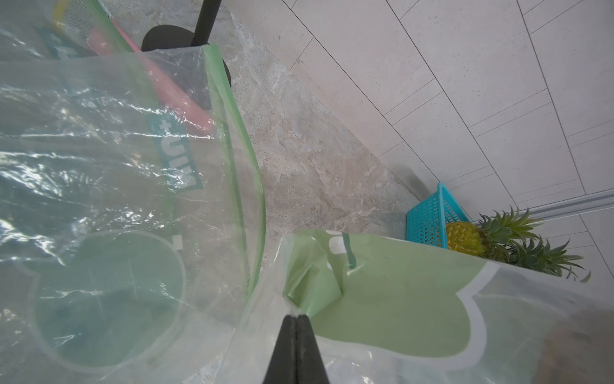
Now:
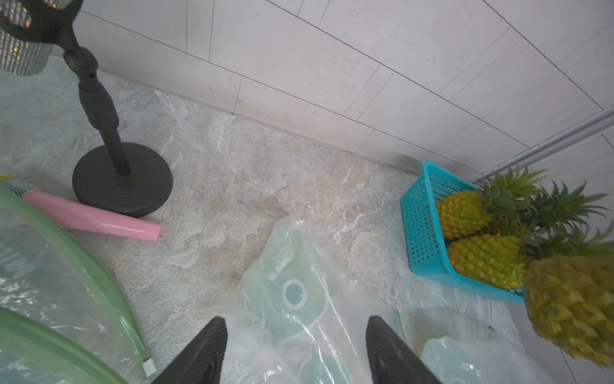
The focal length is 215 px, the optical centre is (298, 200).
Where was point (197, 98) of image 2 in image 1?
[262, 41]
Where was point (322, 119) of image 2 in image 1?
[363, 112]
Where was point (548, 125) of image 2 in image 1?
[541, 193]
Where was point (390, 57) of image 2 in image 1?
[445, 76]
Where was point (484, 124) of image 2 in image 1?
[493, 171]
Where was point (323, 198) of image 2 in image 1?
[348, 178]
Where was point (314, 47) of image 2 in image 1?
[388, 37]
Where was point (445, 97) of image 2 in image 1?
[473, 133]
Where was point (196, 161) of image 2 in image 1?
[252, 89]
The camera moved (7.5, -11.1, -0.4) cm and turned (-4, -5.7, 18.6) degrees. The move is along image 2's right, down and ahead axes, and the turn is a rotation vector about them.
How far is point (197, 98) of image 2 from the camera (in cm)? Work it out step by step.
In image 1: (262, 41)
Lens distortion: small, but non-square pixels can throw off triangulation
Depth by eye ~ 43.8 cm
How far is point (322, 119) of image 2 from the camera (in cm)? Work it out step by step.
In image 1: (363, 112)
Lens distortion: small
With the camera's turn undone = (363, 112) rotated by (4, 5.7, -18.6) degrees = (353, 70)
Shift in y = 70 - 119 = -49 px
Pixels from centre = 70 - 200 = -130 px
Depth = (focal length * move down - pixels from centre * move ahead) / shift = (215 * (-11.1) - (-130) * (-0.4)) / (-49) = (-2386.5 - 52) / (-49) = -2438.5 / (-49) = 49.8 cm
